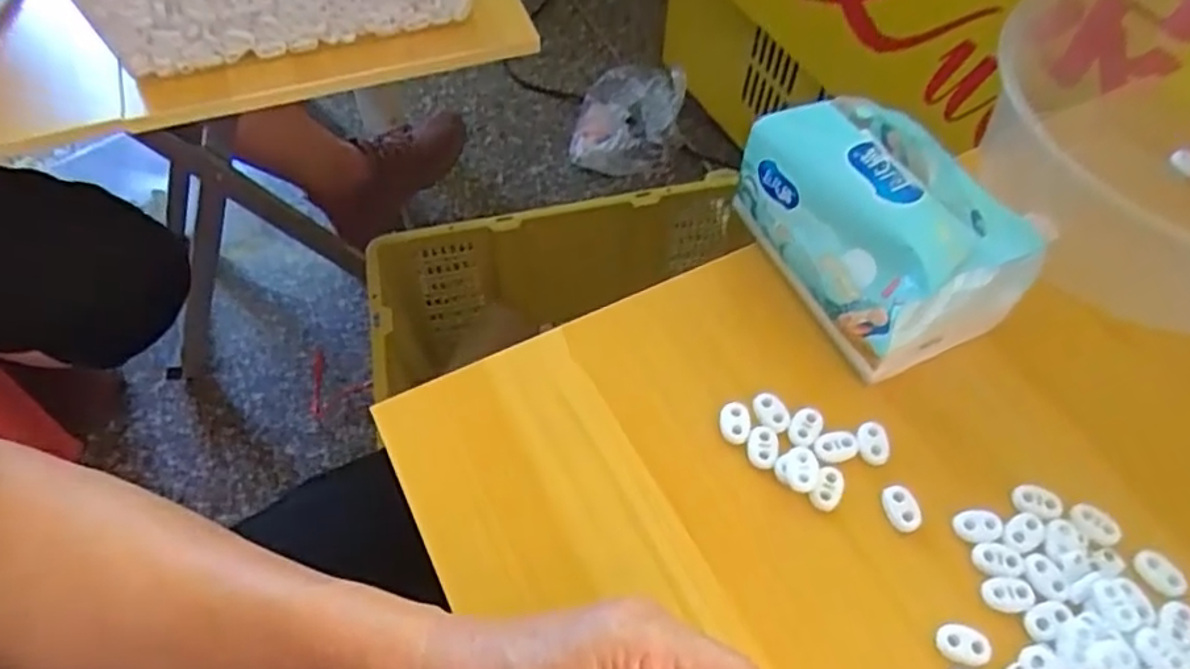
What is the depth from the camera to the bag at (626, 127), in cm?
121.6
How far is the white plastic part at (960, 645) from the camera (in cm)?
32.8
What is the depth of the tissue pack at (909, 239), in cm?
40.3
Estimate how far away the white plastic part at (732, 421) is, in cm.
38.5
